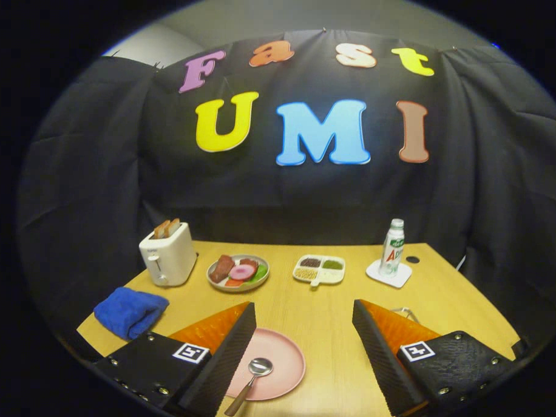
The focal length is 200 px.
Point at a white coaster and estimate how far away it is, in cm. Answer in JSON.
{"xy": [399, 279], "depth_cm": 52.4}
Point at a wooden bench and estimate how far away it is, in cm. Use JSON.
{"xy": [332, 303], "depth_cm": 45.9}
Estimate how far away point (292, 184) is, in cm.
68.9
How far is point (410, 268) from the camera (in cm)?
57.7
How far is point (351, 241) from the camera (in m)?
0.764
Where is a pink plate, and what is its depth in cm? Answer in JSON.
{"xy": [284, 363], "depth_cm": 26.0}
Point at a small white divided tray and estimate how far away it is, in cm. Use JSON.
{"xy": [320, 270], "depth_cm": 58.9}
